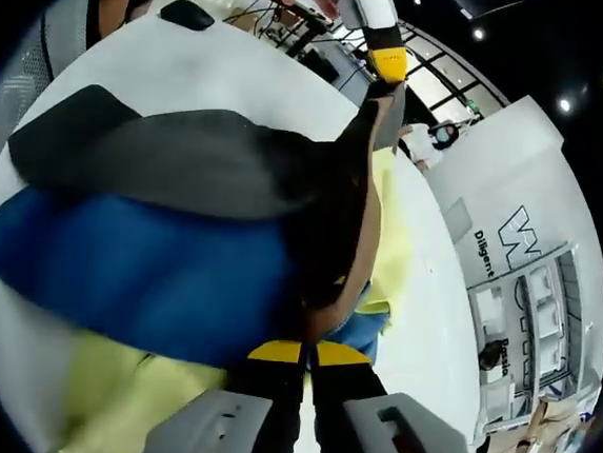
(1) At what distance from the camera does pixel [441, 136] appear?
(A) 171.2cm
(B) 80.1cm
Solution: A
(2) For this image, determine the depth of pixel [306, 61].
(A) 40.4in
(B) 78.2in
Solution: B
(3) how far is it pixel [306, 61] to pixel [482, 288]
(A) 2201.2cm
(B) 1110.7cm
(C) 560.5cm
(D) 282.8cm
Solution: D
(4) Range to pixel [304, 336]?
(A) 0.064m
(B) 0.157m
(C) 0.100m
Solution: C
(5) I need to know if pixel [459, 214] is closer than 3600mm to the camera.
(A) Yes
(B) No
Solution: A
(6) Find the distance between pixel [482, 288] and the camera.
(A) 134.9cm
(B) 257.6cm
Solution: A
